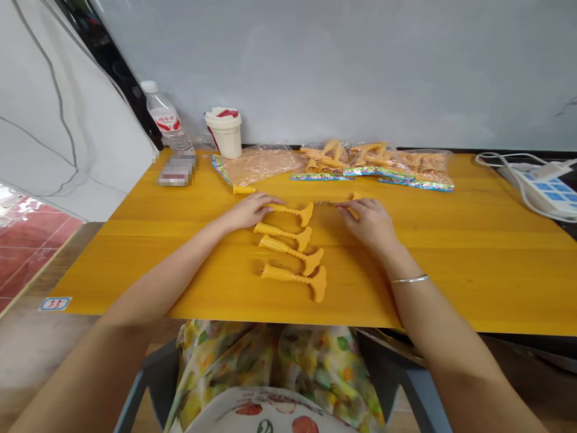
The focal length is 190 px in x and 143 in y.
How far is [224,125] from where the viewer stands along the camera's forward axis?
1.445ft

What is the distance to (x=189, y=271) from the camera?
0.937 ft

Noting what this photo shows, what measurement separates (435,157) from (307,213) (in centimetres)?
45.6

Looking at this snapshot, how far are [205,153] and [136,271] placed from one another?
0.465 metres

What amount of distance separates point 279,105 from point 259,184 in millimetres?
364

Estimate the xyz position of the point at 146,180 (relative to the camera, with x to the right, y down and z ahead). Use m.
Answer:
(-0.382, -0.129, 0.469)

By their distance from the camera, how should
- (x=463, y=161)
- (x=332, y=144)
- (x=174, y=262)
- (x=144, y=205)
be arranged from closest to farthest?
(x=174, y=262) → (x=144, y=205) → (x=332, y=144) → (x=463, y=161)

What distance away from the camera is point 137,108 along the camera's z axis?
0.445 metres

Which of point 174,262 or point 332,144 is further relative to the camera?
point 332,144

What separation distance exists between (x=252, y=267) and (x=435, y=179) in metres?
0.539

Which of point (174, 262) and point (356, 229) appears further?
point (356, 229)

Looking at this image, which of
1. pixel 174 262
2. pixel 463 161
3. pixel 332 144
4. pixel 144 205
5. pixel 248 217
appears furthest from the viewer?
pixel 463 161

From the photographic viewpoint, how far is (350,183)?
540 mm

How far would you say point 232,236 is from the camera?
0.382 m

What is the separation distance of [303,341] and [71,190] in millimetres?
1283

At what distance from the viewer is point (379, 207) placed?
366mm

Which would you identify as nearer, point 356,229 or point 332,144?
point 356,229

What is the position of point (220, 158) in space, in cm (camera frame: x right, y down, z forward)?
(-20.0, -22.2, 52.7)

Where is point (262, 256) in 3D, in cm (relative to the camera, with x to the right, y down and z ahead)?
(-5.2, 10.1, 36.4)

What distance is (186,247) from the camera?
11.23 inches

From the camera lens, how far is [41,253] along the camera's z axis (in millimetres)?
1163

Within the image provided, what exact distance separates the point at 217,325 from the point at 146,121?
72.8 centimetres

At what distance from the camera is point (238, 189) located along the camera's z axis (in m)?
0.439
